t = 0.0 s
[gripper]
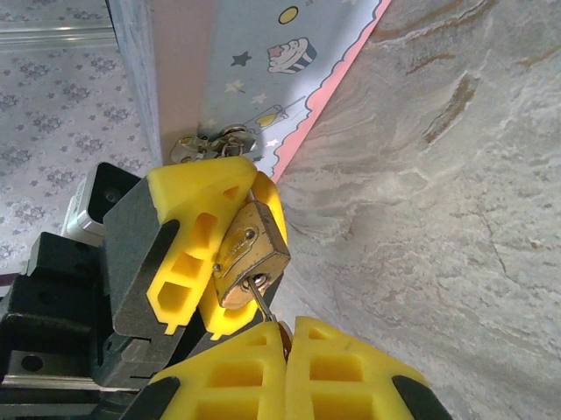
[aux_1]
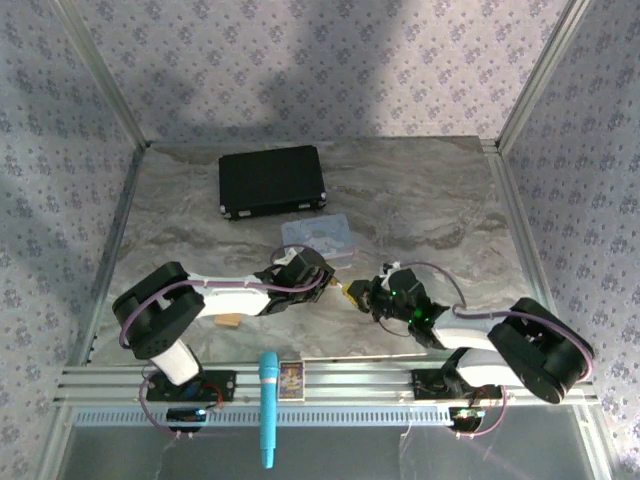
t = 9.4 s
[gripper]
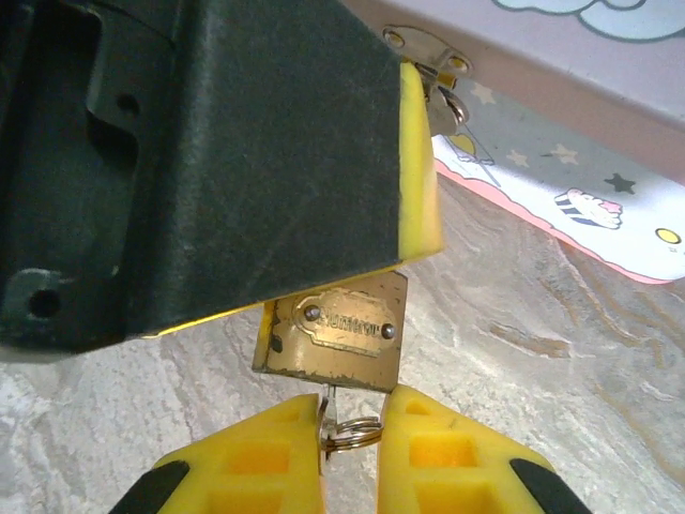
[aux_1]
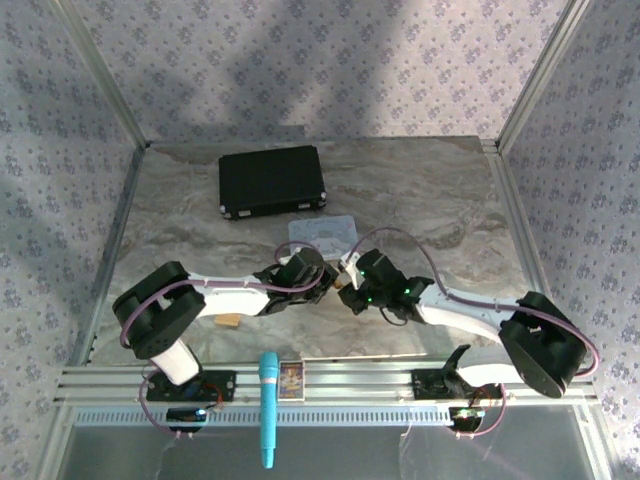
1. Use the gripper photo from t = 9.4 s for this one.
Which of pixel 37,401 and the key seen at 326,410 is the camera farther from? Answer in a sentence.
It's pixel 37,401.
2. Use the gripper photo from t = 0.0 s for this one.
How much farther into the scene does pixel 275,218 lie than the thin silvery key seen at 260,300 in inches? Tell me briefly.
Something like 1.0 inches.
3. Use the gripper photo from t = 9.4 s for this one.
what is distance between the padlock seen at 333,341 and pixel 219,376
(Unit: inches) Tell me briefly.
~3.5 inches
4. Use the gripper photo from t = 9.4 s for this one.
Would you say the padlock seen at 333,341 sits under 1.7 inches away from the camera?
no
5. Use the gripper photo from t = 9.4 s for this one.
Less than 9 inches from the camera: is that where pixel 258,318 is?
yes
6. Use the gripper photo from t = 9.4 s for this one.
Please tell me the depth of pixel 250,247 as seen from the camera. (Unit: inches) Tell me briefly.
2.0 inches from the camera.
